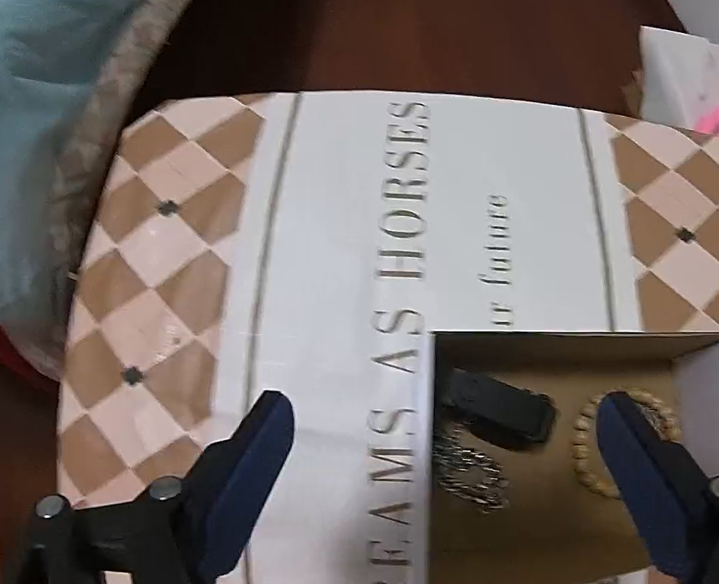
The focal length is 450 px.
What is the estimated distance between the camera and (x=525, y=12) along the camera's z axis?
3.124ft

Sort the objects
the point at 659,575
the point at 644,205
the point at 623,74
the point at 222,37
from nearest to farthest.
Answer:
the point at 659,575 < the point at 644,205 < the point at 623,74 < the point at 222,37

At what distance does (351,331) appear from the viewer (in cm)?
26.7

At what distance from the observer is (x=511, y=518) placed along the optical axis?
0.225 meters

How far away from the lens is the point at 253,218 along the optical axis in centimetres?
29.5

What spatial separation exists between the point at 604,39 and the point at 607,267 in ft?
3.367

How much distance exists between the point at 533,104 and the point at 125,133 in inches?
13.35

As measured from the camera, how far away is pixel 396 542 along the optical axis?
227 mm

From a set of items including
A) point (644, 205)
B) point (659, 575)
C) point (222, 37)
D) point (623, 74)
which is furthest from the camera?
point (222, 37)

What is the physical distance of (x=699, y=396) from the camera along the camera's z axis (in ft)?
0.680

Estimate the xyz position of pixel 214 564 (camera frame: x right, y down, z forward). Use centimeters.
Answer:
(-3.0, 5.2, 7.3)

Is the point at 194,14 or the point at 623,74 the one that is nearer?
the point at 623,74

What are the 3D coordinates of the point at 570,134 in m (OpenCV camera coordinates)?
(0.158, -0.121, 0.301)

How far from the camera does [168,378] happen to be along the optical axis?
0.265 metres

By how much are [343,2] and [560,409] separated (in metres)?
1.118

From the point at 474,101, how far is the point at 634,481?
0.302m

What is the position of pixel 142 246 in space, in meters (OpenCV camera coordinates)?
(-0.157, -0.030, 0.295)

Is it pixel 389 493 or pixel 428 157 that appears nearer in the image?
pixel 389 493

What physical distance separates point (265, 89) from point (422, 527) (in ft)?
3.092

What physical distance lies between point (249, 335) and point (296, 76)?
81.3 centimetres

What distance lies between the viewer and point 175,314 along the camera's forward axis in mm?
278

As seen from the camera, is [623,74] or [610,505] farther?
[623,74]

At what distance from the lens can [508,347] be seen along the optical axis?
0.699 feet
